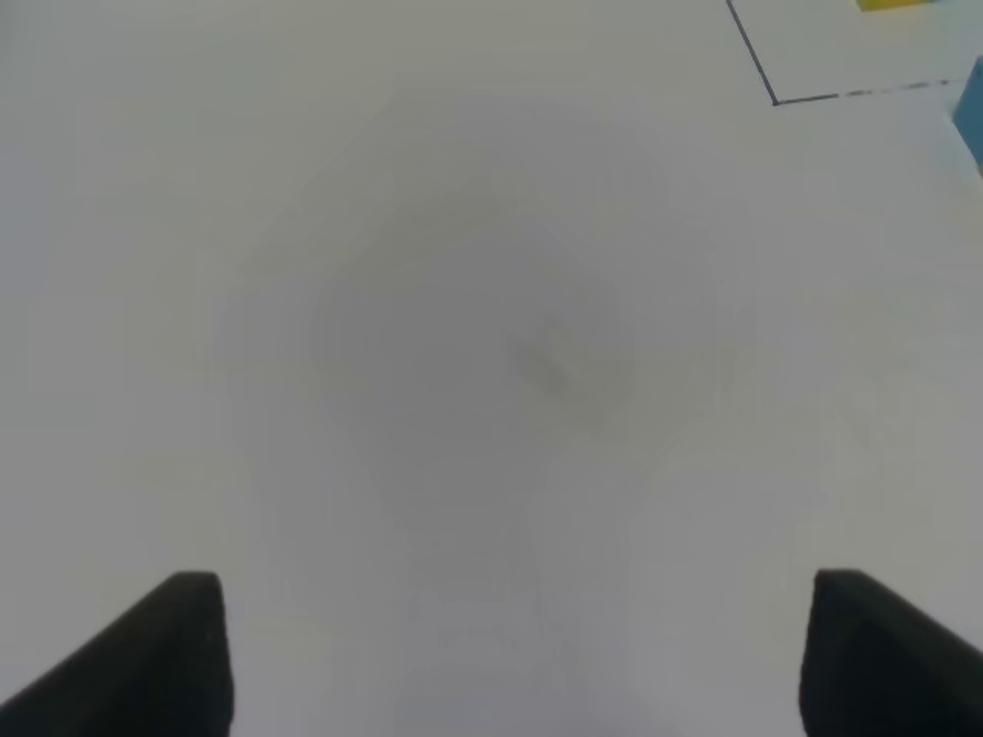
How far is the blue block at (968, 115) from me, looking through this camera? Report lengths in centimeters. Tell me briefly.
Looking through the camera, the blue block at (968, 115) is about 48.1 cm away.
